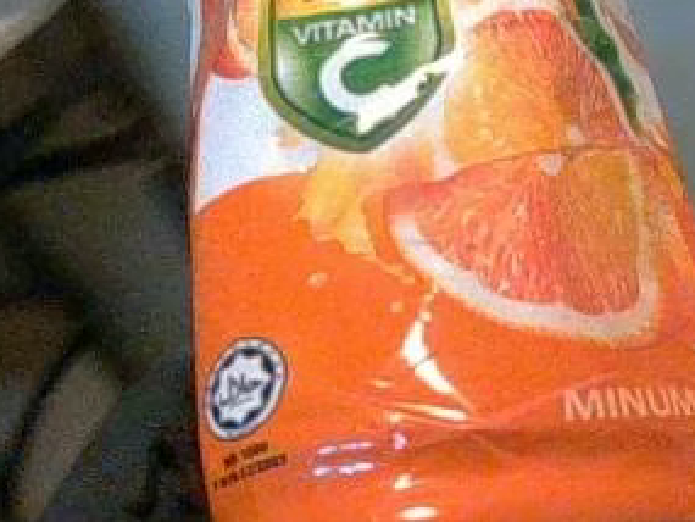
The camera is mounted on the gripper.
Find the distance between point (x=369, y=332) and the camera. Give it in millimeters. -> 69 mm.
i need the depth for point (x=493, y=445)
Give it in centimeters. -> 6.4 cm.
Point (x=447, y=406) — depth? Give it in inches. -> 2.6 in.
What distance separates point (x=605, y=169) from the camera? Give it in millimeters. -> 77 mm.
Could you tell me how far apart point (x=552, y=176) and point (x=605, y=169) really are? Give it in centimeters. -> 0.6 cm.
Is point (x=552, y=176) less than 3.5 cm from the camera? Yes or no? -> No.
